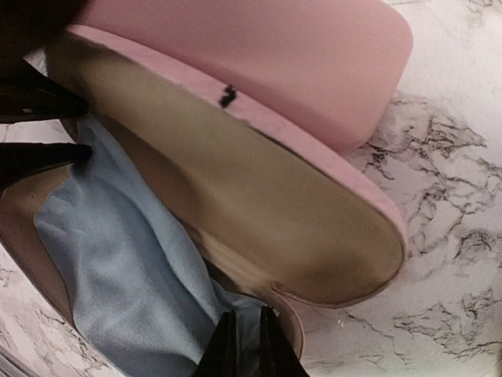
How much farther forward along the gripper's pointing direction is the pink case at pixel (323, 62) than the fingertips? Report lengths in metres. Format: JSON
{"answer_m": 0.03}

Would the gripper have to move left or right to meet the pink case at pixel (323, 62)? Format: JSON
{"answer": "right"}

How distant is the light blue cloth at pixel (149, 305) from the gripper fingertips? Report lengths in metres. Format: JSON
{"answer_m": 0.04}

